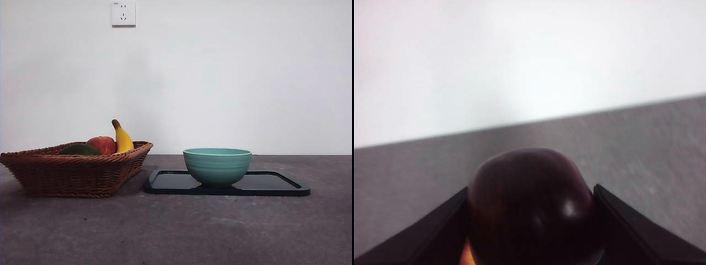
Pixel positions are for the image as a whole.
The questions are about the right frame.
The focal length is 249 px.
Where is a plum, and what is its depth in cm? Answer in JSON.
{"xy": [532, 207], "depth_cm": 8.7}
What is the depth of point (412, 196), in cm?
57.4
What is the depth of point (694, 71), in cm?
79.6
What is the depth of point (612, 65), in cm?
66.9
